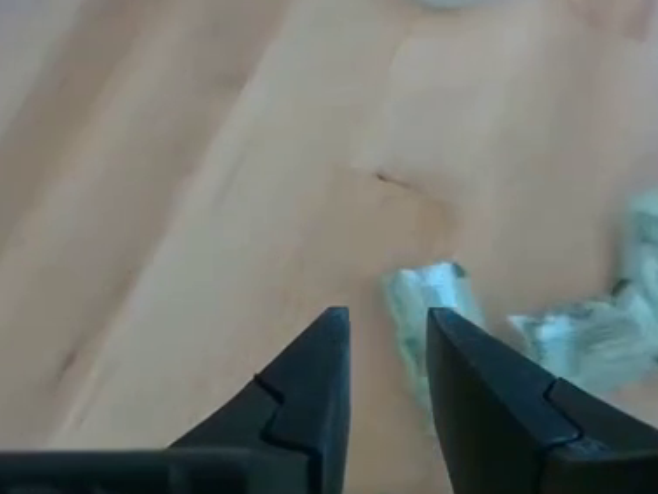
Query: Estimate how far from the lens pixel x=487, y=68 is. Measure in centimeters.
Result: 20.9 centimeters
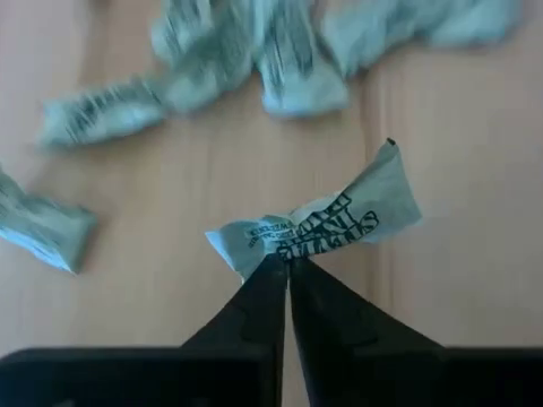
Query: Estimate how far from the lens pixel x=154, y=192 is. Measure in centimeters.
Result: 13.7 centimeters
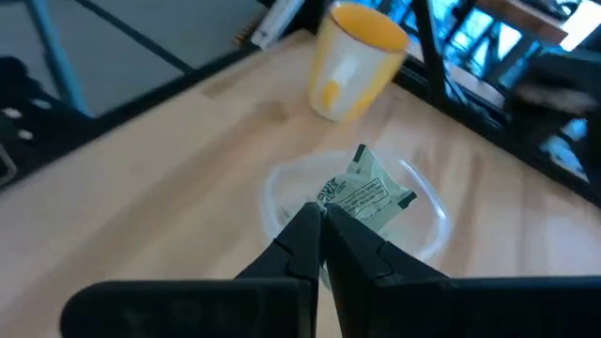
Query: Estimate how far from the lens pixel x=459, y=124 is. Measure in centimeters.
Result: 43.5 centimeters
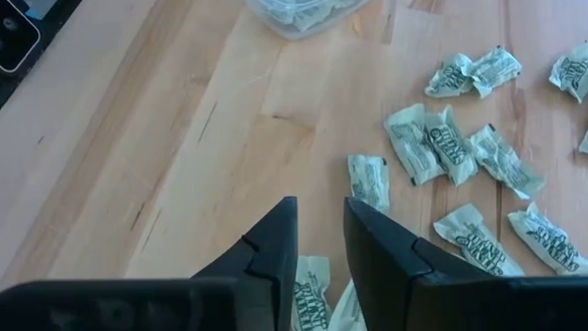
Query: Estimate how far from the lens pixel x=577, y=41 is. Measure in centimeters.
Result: 27.7 centimeters
